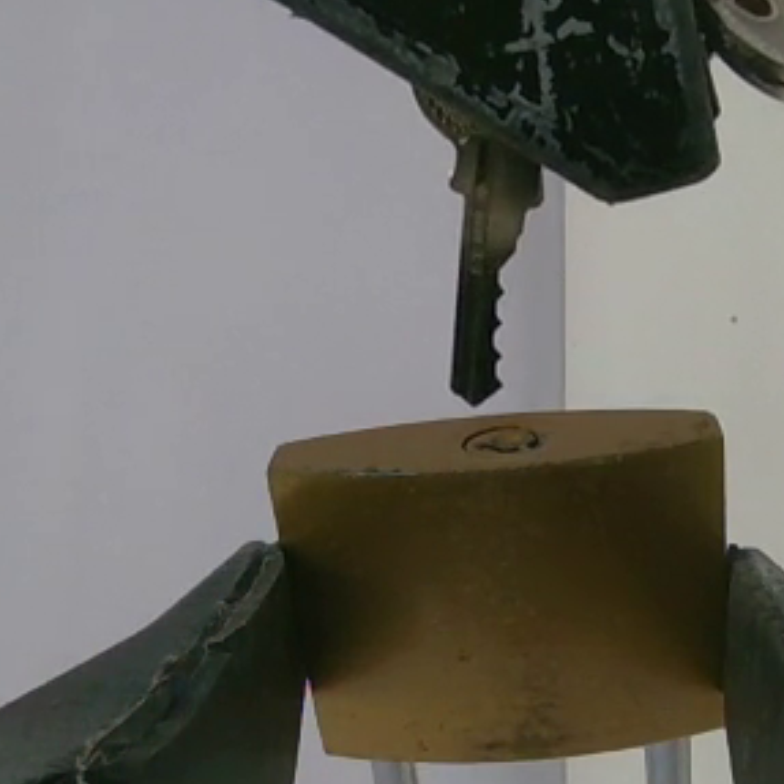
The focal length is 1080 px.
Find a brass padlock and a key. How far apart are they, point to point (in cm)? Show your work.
Brass padlock: at (509, 577), depth ≈ 12.5 cm
Key: at (498, 181), depth ≈ 11.2 cm
Gap across the image ≈ 4.3 cm
Depth gap = 12.5 − 11.2 = 1.3 cm
Total distance = √(gap across the image² + depth gap²) = √(4.3² + 1.3²) = 4.5 cm
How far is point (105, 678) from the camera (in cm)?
9.4
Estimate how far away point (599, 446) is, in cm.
12.8
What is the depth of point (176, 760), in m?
0.086
